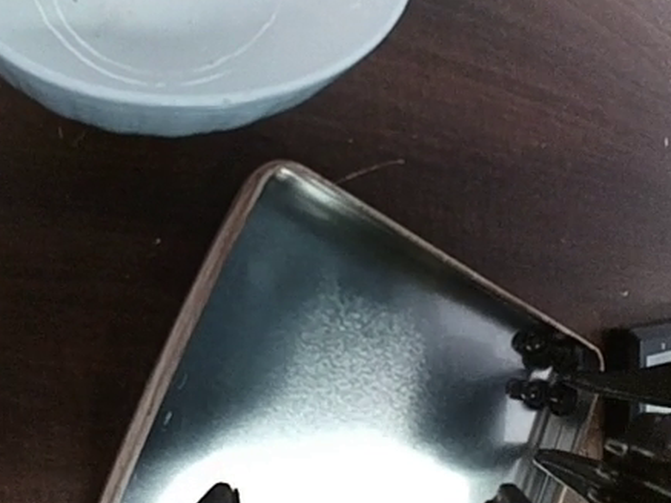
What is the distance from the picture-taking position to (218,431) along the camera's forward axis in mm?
148

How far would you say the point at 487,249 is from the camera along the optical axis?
0.198m

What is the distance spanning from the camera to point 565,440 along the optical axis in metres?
0.206

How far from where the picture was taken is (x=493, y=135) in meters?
0.207

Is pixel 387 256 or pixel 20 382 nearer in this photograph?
pixel 20 382

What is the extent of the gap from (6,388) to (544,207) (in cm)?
21.5

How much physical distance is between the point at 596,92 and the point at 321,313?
195 mm

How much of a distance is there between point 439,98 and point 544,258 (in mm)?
82

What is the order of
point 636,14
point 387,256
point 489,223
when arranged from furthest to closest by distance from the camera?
point 636,14, point 489,223, point 387,256

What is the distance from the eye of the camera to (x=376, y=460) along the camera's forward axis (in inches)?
6.60

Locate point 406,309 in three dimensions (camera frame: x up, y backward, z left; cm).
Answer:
(-2.0, -17.9, -2.5)

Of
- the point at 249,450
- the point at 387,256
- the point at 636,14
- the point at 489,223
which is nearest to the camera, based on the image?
the point at 249,450

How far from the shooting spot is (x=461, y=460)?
18.2 centimetres

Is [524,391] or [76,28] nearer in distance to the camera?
[76,28]

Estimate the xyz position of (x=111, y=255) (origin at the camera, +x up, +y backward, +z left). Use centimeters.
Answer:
(-0.1, -14.1, 6.5)

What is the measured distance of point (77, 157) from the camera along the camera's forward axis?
0.140 meters

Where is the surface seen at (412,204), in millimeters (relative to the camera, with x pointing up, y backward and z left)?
(17, -186, -28)

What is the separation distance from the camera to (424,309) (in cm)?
18.2

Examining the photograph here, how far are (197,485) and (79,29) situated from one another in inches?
5.58

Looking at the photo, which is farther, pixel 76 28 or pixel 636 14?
pixel 636 14

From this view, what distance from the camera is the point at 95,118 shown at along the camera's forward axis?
0.321 feet

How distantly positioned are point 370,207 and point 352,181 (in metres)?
0.011

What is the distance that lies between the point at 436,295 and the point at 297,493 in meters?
0.085
